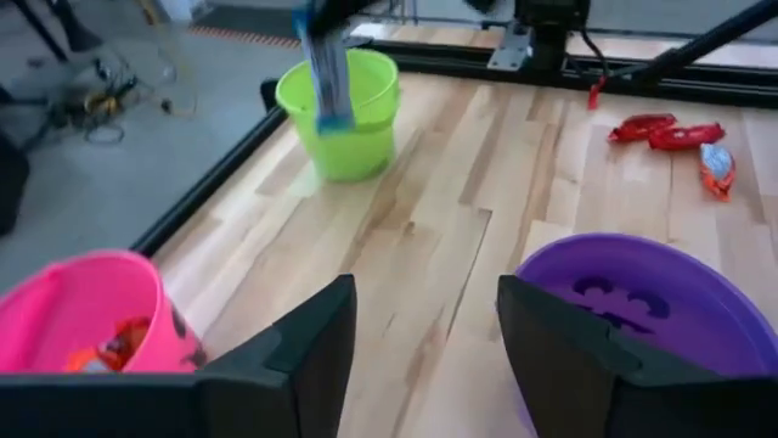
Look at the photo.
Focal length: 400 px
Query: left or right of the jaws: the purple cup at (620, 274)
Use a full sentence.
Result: With the gripper as reference, the purple cup at (620, 274) sits to the right.
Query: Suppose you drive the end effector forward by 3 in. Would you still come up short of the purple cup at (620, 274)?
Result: Yes.
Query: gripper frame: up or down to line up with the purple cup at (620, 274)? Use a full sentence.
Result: In the gripper's own frame, the vertical direction toward the purple cup at (620, 274) is down.
